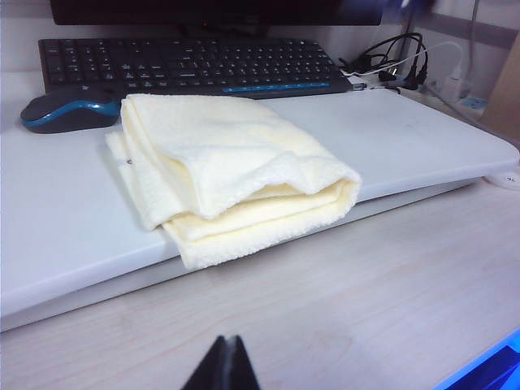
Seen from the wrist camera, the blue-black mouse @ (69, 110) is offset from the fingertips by nineteen centimetres left.
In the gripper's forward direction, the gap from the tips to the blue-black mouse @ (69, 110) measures thirty centimetres.
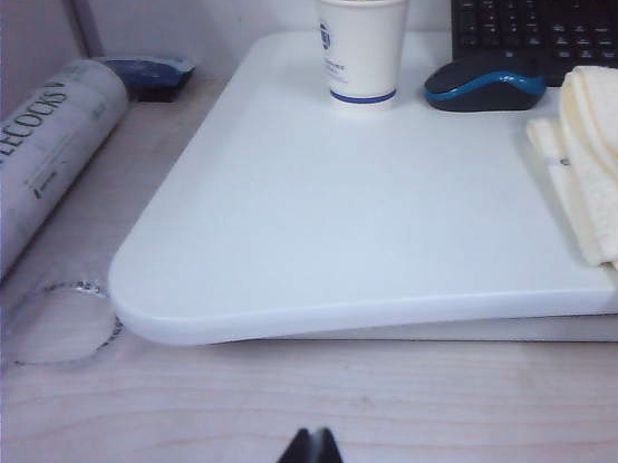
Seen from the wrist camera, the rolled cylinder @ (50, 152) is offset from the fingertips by twenty-three centimetres left.
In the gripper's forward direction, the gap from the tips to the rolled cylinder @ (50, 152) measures twenty-nine centimetres.
